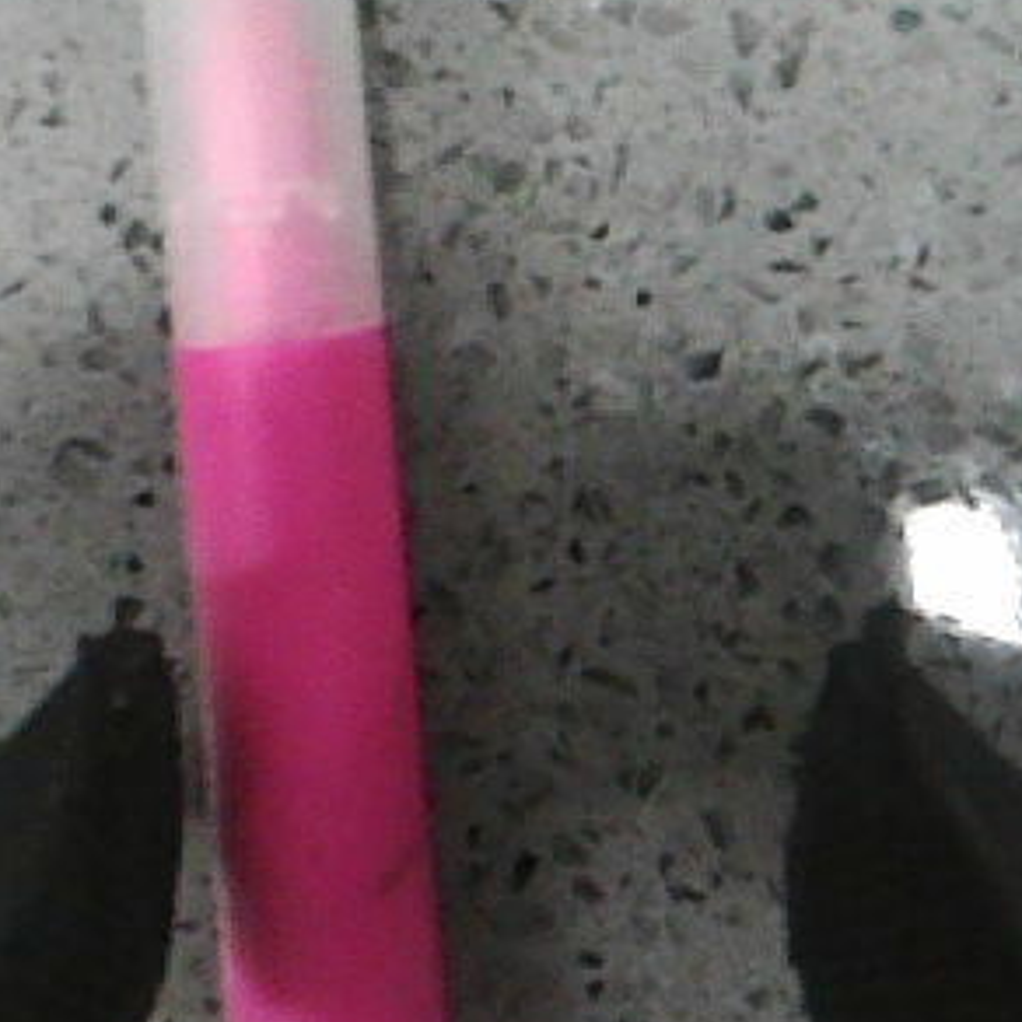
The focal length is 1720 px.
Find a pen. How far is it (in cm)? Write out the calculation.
Pixel: (330, 936)
Edge pixels: (187, 516), (400, 497)
Apparent span = √((400 - 187)² + (516 - 497)²) = 214 px
Physical span ≈ 1.5 cm
Depth = focal length · physical span / apparent span = 1720 · 1.5 / 214 = 12.1 cm
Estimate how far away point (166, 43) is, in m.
0.124
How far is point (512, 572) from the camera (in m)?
0.134
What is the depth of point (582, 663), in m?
0.134
